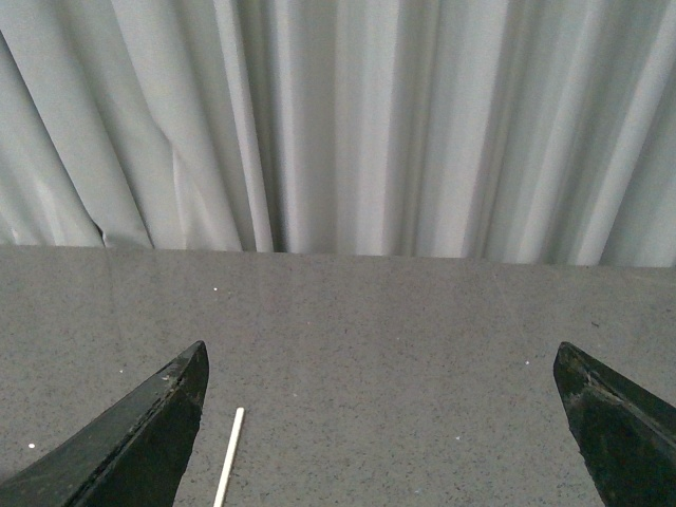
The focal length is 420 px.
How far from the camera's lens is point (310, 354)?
1.649ft

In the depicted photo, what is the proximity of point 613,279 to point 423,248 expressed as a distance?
29.8 cm

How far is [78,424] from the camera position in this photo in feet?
1.368

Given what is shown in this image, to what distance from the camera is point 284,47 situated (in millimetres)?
550

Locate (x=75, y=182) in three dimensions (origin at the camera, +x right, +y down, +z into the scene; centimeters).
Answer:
(-40.4, -11.7, 64.1)

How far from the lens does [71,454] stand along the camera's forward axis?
64 millimetres

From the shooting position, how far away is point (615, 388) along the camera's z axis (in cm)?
8.1

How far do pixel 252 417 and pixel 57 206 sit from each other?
53.3 centimetres

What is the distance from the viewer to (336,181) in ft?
2.287

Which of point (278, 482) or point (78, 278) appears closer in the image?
point (278, 482)

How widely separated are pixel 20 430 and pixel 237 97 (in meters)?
0.456

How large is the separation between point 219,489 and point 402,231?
1.632ft

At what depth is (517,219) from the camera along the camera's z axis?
68.8 cm

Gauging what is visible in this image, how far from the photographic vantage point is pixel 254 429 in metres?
0.413

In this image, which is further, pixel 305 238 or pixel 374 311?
pixel 305 238

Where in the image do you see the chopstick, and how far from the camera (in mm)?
(229, 457), 382 mm

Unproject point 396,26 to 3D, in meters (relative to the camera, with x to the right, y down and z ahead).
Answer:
(0.074, -0.294, 0.530)

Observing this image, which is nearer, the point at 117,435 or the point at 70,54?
the point at 117,435
